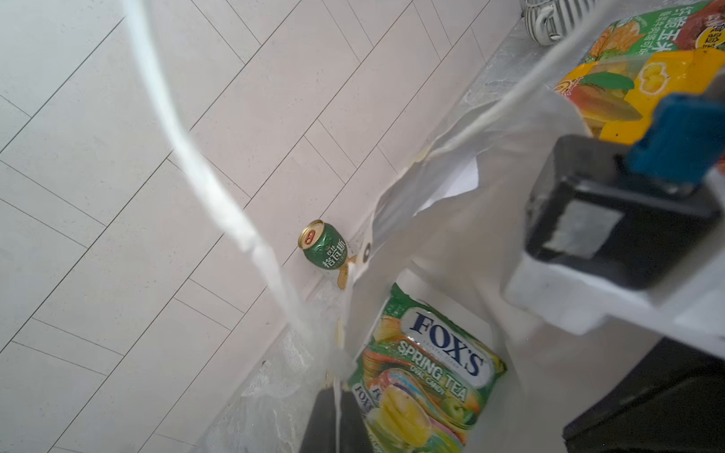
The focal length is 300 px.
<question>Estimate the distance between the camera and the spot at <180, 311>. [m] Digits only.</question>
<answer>0.470</answer>
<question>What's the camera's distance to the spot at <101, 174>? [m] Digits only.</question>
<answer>0.371</answer>
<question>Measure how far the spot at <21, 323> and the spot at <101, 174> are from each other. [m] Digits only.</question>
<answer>0.219</answer>
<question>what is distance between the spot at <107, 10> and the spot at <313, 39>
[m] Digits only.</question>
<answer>0.276</answer>
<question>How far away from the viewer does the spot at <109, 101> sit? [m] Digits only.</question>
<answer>0.359</answer>
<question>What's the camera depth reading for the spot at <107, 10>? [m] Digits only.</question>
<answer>0.339</answer>
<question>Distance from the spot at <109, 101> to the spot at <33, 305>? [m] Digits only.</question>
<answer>0.279</answer>
